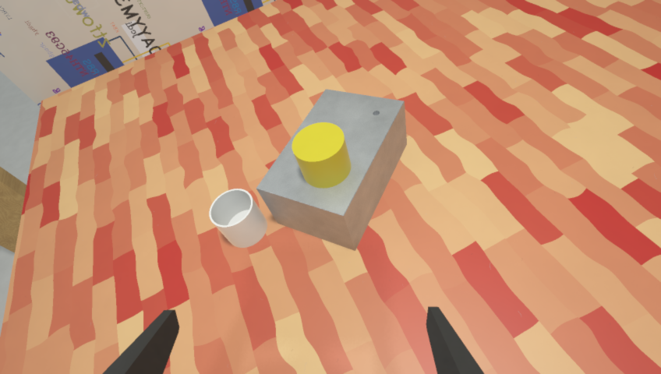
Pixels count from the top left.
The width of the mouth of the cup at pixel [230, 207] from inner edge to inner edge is 5 cm.
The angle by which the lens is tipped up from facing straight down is 39 deg.
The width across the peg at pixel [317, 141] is 5 cm.
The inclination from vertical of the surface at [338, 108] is 90 deg.
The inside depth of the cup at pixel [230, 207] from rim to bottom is 4 cm.
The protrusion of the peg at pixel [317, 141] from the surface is 4 cm.
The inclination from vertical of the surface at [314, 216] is 0 deg.
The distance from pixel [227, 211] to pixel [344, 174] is 16 cm.
